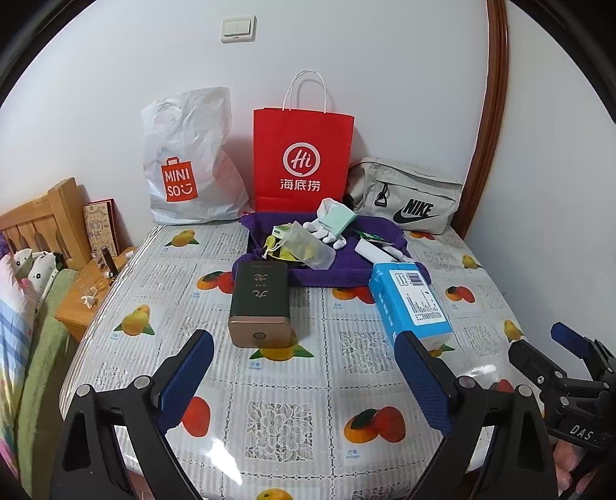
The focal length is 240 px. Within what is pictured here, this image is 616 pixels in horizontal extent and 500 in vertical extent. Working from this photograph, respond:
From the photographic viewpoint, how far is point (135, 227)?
0.70 metres

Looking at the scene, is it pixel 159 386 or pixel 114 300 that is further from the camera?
pixel 114 300

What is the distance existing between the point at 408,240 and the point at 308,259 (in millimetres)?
304

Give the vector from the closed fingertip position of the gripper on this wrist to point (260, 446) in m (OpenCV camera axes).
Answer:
(-0.050, 0.171, 0.080)

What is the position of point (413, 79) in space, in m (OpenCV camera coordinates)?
(0.315, -0.541, 0.464)

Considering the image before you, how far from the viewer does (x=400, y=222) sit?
0.59 metres

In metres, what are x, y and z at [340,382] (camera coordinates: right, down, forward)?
(0.048, 0.154, 0.286)

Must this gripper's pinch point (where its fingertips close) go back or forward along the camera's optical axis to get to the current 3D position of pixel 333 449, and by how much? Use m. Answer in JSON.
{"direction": "forward", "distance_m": 0.084}

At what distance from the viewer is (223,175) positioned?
1.557ft

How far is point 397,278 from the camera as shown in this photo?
1.210 ft

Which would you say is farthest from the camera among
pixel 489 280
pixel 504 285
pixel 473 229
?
pixel 473 229

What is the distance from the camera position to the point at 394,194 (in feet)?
1.83

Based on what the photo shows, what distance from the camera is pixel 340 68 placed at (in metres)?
0.46

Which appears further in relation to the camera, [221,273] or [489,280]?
[489,280]

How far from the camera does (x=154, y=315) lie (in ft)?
1.08

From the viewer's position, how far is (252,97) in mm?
497

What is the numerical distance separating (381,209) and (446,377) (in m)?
0.56

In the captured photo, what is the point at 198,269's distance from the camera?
42.6 centimetres

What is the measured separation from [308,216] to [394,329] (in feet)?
1.10

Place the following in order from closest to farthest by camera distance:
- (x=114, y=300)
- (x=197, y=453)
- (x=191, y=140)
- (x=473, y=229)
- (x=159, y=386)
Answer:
(x=159, y=386) < (x=197, y=453) < (x=114, y=300) < (x=191, y=140) < (x=473, y=229)

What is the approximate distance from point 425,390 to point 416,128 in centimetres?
73.8

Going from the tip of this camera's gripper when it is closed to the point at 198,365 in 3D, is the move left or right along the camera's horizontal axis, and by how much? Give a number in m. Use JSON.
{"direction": "left", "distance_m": 0.047}

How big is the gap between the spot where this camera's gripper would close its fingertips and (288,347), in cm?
20.9

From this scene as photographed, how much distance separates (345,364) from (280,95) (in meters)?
0.63

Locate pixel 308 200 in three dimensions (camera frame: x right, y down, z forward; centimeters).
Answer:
(1.2, -16.7, 57.6)

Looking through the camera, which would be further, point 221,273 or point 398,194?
point 398,194

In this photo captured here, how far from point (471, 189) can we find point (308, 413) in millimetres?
851
